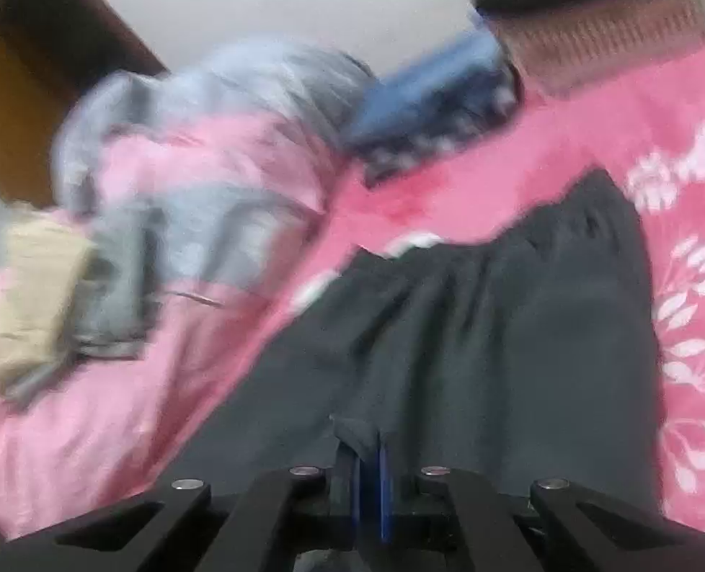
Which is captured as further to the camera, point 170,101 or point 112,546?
point 170,101

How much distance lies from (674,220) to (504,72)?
39.6 centimetres

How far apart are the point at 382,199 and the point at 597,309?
43.9 centimetres

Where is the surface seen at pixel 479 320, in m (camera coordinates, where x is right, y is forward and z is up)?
(0.083, 0.348, -0.022)

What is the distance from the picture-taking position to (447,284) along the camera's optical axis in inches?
15.70

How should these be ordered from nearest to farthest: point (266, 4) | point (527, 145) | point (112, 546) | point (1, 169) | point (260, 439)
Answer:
1. point (112, 546)
2. point (260, 439)
3. point (527, 145)
4. point (266, 4)
5. point (1, 169)

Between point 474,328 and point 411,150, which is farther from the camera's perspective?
point 411,150

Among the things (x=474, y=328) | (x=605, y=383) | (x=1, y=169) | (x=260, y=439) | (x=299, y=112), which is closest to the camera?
(x=605, y=383)

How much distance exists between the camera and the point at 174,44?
1.930 meters

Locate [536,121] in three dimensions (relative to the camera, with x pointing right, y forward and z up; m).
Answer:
(0.208, 0.575, 0.191)

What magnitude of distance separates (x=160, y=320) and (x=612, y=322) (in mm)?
516

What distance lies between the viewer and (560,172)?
18.02 inches

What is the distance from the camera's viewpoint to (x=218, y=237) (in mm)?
657

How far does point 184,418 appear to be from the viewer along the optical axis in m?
0.587

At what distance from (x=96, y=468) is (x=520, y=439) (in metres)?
0.489

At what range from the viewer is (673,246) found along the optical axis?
30.0 cm

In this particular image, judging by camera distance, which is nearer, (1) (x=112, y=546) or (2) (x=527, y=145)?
(1) (x=112, y=546)

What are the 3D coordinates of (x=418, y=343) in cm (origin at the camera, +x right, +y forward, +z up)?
(4.5, 36.4, -3.9)

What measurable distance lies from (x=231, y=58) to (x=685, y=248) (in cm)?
79.0

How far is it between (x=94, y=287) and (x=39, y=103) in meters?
2.208

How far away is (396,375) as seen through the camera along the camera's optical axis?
0.363 meters

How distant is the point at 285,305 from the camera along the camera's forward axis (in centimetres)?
64.4

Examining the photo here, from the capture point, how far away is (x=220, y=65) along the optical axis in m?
0.851
